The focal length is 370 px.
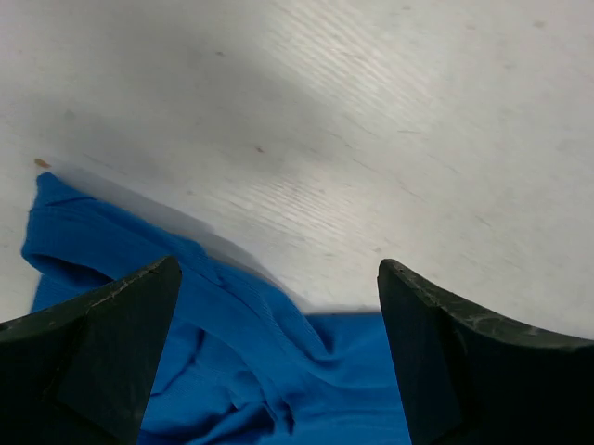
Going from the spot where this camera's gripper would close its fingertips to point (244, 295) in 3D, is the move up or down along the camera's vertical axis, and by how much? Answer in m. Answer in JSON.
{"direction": "down", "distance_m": 0.024}

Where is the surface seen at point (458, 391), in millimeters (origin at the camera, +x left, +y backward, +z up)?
(-37, -78, -36)

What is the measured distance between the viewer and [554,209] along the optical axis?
0.732ft

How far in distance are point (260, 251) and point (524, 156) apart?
160 mm

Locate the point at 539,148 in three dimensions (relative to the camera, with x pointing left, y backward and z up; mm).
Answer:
(-140, -202, 43)

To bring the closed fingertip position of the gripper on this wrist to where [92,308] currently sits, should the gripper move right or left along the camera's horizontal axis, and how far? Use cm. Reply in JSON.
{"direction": "left", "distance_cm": 4.5}

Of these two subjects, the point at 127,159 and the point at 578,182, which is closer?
the point at 127,159

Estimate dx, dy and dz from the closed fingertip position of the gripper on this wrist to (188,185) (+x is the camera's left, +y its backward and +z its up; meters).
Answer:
(0.047, -0.041, 0.038)

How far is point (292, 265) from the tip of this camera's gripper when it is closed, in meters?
0.072

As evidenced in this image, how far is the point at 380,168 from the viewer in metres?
0.198

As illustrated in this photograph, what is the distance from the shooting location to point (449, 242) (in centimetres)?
22.6

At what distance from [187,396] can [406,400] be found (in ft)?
0.619

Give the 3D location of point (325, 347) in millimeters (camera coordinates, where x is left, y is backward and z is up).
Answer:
(-23, -242, -81)

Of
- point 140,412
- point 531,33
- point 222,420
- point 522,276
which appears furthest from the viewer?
point 222,420

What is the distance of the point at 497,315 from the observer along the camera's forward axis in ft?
0.290

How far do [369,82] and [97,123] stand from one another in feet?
0.431

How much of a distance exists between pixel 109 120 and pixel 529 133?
219 millimetres

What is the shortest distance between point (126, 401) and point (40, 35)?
15.2 cm

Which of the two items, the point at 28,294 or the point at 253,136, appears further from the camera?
the point at 28,294

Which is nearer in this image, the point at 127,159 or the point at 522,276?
the point at 127,159

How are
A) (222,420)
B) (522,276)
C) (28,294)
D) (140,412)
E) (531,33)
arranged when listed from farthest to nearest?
(222,420)
(522,276)
(28,294)
(531,33)
(140,412)

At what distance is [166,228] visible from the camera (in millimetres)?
200

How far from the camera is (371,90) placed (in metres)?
0.178

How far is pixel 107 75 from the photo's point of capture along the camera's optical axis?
162 mm

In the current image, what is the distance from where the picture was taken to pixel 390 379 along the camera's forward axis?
26.5cm

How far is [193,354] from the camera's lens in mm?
238
